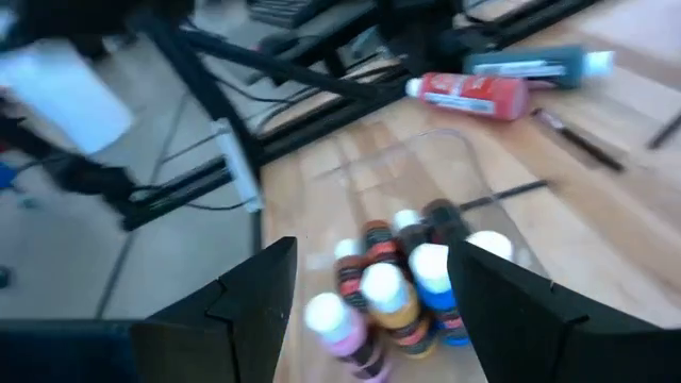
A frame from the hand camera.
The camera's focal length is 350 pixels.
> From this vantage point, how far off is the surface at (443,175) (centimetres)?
41.5 cm.
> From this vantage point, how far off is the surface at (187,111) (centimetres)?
363.7 cm.
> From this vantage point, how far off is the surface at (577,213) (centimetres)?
31.5 cm.
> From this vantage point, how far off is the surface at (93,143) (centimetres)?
379.4 cm.
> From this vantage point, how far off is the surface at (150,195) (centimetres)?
63.6 cm.
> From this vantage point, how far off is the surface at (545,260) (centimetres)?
29.8 cm.
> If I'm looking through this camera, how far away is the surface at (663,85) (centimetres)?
37.4 cm.
